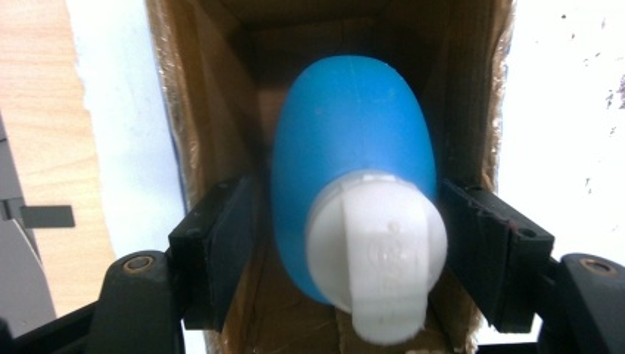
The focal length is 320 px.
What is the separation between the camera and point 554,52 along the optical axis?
0.810ft

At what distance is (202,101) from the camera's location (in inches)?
4.39

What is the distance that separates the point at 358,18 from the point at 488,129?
0.177m

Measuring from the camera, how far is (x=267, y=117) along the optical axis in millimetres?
257

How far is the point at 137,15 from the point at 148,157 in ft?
0.360

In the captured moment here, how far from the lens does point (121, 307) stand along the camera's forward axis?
5.4 cm

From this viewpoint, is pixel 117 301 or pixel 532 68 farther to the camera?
pixel 532 68

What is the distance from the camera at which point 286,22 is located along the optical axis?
0.224 m

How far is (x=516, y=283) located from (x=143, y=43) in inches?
11.03

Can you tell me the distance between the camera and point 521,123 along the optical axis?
26.0 cm

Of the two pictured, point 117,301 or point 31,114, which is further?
point 31,114

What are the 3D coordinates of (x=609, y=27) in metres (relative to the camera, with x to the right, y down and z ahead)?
(0.226, -0.115, 0.243)

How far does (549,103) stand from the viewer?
0.256 metres

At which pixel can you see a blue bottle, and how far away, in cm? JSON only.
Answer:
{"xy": [351, 126], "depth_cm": 8.1}

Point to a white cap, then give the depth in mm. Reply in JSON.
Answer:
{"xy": [376, 250], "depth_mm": 60}

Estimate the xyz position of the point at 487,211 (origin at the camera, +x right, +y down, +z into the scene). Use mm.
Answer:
(41, 8, 74)

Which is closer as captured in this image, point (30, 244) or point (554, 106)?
point (554, 106)

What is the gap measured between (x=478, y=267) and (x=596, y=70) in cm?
27.3

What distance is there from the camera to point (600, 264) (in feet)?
0.208
